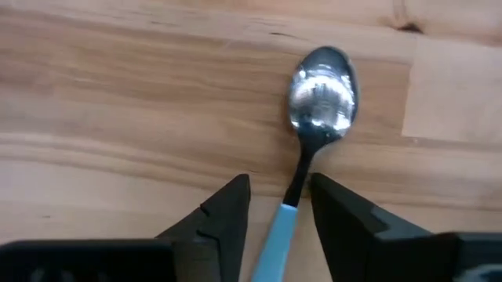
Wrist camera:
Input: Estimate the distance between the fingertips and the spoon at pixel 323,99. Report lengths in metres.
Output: 0.040
